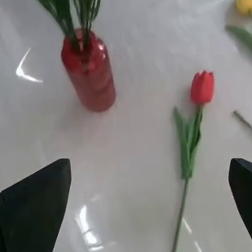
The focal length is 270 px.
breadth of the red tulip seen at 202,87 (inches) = 1.2
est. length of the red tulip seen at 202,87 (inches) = 1.8
